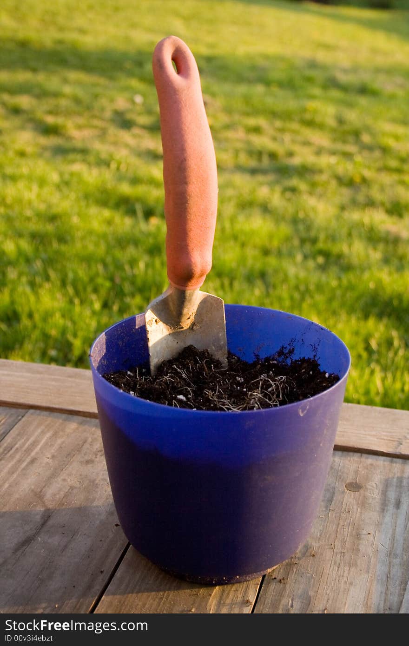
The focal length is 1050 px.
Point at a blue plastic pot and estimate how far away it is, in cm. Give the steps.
Pixel: (220, 456)
Endpoints: (163, 568), (291, 314)
Span in the image = √((291 - 163)² + (568 - 314)²) = 284 px
Actual span ≈ 20.1 cm
Depth = focal length · actual span / span in the image = 1050 · 20.1 / 284 = 74.3 cm
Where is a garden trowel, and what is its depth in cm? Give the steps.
Pixel: (186, 212)
Endpoints: (178, 39), (188, 344)
Span in the image = √((188 - 178)² + (344 - 39)²) = 305 px
Actual span ≈ 21.7 cm
Depth = focal length · actual span / span in the image = 1050 · 21.7 / 305 = 74.7 cm
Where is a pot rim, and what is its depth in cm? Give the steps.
Pixel: (224, 413)
Endpoints: (94, 377), (350, 367)
Span in the image = √((350 - 94)² + (377 - 367)²) = 256 px
Actual span ≈ 17.2 cm
Depth = focal length · actual span / span in the image = 1050 · 17.2 / 256 = 70.5 cm
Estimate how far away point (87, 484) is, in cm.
89.1
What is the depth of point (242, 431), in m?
0.699
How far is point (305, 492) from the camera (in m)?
0.759
